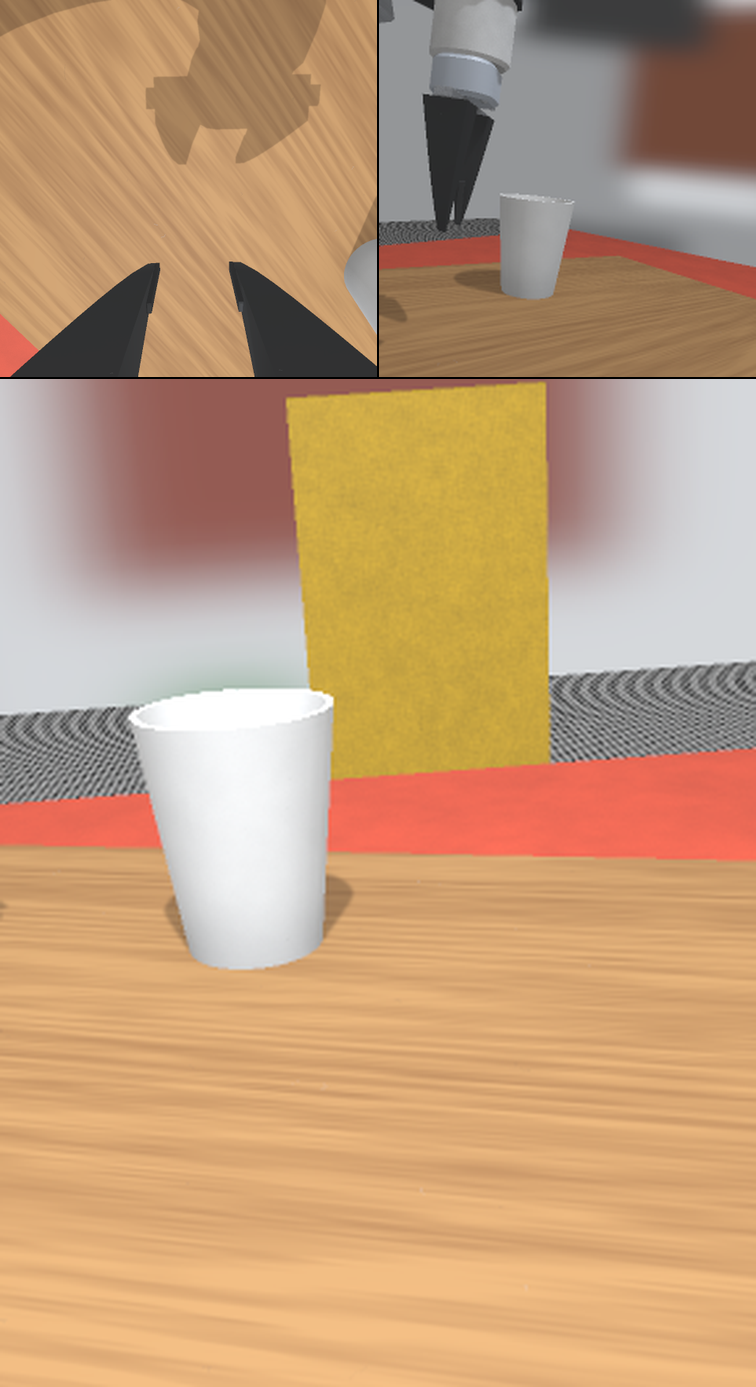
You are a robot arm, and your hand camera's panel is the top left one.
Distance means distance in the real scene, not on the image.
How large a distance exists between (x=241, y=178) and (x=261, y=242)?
2.28 inches

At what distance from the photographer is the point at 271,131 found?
0.240m

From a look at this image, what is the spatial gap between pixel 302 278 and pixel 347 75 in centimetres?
16.9

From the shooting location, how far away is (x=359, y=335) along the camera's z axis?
0.924ft

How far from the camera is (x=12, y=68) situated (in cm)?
23.1

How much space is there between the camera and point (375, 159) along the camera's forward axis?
0.245 m

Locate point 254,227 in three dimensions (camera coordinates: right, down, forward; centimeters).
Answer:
(5.5, 3.3, 25.8)

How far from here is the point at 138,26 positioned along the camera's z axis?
0.734 feet

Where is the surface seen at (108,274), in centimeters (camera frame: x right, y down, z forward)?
(-6.8, 7.4, 26.8)

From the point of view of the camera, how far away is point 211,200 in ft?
0.830

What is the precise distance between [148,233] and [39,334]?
138 mm

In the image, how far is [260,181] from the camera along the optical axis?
24.9 centimetres

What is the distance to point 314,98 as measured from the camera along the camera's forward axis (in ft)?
0.770

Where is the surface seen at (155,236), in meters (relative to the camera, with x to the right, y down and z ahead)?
(-0.028, 0.040, 0.260)

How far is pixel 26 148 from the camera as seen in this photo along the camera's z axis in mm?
244
